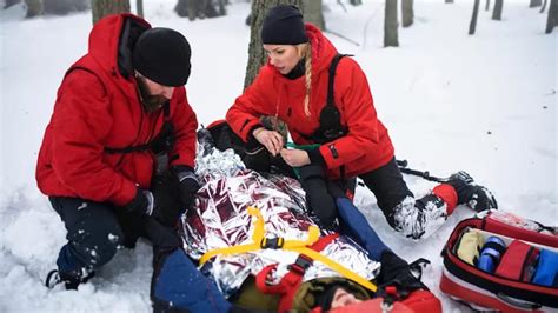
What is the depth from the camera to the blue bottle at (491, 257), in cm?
302.3
